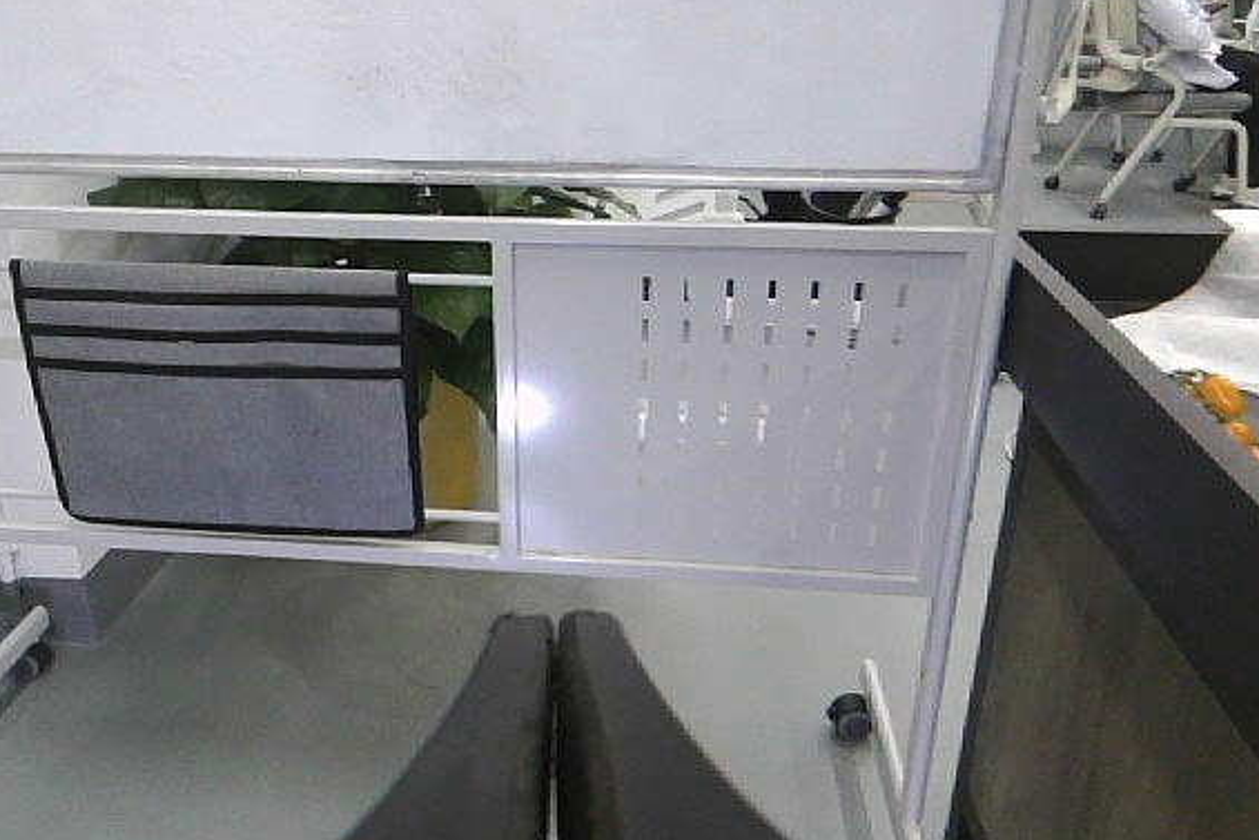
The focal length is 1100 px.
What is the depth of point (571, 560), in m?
1.154
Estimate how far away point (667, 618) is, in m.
1.758
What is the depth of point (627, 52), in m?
0.947
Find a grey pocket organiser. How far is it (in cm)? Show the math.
Location: (219, 397)
Opposite edges: (37, 392), (415, 404)
Size in the image = √((415 - 37)² + (404 - 392)²) = 378 px
Actual size ≈ 39.7 cm
Distance = focal length · actual size / size in the image = 1100 · 39.7 / 378 = 115.5 cm
